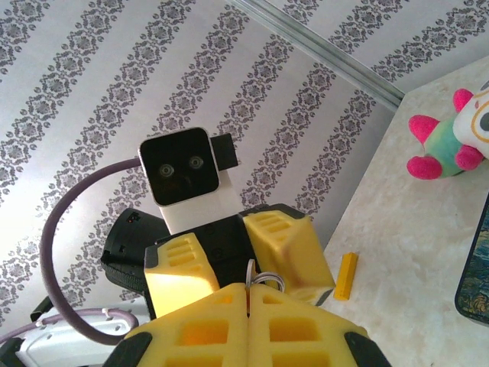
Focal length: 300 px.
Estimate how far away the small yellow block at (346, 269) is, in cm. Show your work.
Real size: about 9.2 cm
Edges: (340, 299), (351, 252)
Size in pixels = sqrt((351 - 340)^2 + (299 - 252)^2) = 48 px
Distance from the camera = focal length * real size / size in pixels = 300 * 9.2 / 48 = 57.5 cm
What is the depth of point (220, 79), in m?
0.76
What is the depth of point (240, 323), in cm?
6.8
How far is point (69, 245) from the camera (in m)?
0.70
